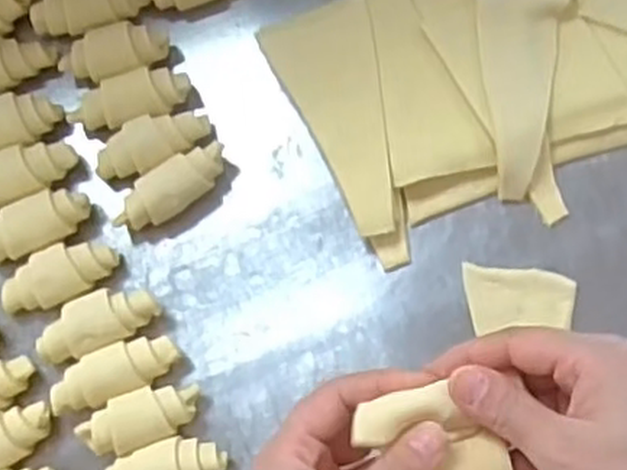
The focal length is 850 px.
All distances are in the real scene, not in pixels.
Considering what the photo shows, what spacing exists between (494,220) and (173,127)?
0.225 meters

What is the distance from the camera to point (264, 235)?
0.576m

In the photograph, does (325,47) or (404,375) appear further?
(325,47)

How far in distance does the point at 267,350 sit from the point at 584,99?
0.269 m

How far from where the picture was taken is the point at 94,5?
1.974 ft

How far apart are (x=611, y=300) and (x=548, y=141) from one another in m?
0.113

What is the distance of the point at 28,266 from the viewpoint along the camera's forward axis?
55.8 cm

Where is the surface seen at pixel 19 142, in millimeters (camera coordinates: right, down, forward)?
(-198, -63, 587)

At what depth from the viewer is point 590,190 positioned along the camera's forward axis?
562mm

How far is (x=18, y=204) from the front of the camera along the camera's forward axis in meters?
0.565

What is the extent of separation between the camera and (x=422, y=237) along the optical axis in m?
0.566

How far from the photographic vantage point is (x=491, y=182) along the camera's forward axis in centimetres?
55.7

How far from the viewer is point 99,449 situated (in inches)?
20.67

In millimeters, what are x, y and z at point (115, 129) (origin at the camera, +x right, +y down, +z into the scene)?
(-135, -72, 586)

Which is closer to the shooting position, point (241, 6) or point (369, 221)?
point (369, 221)

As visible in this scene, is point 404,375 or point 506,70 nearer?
point 404,375

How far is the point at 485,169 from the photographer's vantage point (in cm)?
55.6

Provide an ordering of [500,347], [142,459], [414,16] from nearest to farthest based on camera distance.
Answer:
[500,347], [142,459], [414,16]

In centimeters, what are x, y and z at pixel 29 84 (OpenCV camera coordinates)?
(-20.1, -10.7, 61.5)

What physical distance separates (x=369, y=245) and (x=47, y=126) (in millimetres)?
236

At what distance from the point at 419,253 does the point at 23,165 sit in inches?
10.69

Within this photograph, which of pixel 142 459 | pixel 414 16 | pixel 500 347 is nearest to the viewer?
pixel 500 347
